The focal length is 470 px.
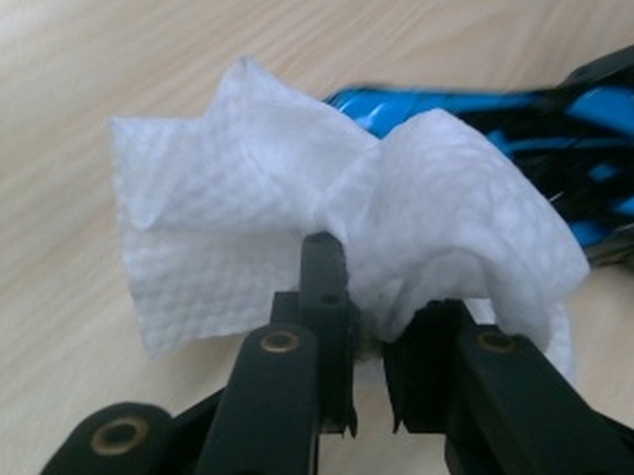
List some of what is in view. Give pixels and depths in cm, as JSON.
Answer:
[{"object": "crumpled white wipe", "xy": [290, 225], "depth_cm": 9.7}]

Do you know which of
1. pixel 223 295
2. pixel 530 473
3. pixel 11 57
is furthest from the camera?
pixel 11 57

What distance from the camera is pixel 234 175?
0.099 metres

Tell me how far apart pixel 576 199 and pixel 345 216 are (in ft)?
0.295

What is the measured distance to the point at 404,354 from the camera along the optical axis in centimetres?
7.9

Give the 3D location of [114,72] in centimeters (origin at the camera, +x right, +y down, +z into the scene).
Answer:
(-7.0, -5.7, 16.2)

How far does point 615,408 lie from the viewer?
15.4cm

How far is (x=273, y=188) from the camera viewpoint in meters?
0.098

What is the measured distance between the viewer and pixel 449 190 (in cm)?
8.1

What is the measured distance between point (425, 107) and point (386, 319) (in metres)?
0.095

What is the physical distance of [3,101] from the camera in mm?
148

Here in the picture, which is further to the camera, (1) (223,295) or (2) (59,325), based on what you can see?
(2) (59,325)

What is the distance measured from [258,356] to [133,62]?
0.140m

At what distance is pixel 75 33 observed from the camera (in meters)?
0.165

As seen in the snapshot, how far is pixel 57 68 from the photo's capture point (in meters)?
0.157

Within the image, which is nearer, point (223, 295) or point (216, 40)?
point (223, 295)

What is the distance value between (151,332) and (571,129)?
0.471 feet

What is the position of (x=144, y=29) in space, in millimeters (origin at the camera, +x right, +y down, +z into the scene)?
(-63, -76, 172)
